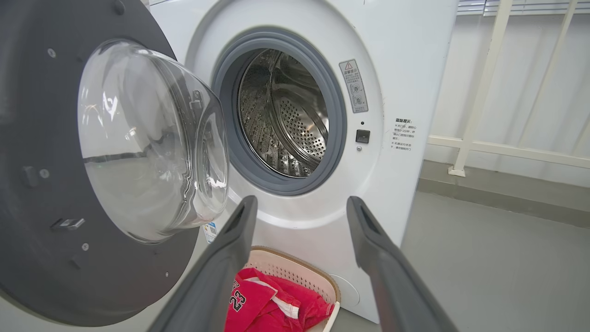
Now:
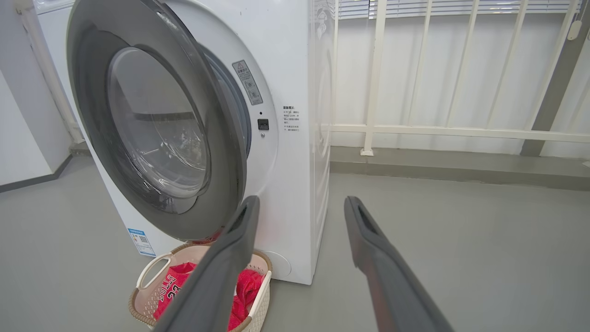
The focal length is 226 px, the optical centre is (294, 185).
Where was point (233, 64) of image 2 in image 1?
[340, 64]
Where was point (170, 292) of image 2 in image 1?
[233, 297]
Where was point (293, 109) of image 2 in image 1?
[409, 123]
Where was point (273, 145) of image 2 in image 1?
[370, 162]
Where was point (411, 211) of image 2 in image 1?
[511, 255]
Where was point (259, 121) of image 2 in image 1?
[358, 131]
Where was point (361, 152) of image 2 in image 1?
[450, 170]
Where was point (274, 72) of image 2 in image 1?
[393, 76]
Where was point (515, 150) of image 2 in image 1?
out of view
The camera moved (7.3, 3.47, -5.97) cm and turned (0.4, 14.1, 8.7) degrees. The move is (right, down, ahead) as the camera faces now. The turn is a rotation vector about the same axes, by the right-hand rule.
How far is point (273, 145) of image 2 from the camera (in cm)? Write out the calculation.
Same point in image 1: (370, 162)
Lens distortion: small
Without the rotation = (370, 162) rotated by (-0.4, -14.1, -8.7) degrees = (308, 158)
Disparity in x = 308 − 273 = 35 px
Pixels from centre = 308 − 294 = 14 px
Depth = (focal length × move right − pixels from centre × move ahead) / disparity = (226 × 7.3 − 14 × (-5.97)) / 35 = (1649.8 − (-83.58)) / 35 = 1733.38 / 35 = 49.5 cm
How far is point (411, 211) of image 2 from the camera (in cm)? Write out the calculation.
Same point in image 1: (511, 255)
Lens distortion: too large to triangulate
Estimated depth ≈ 100.8 cm
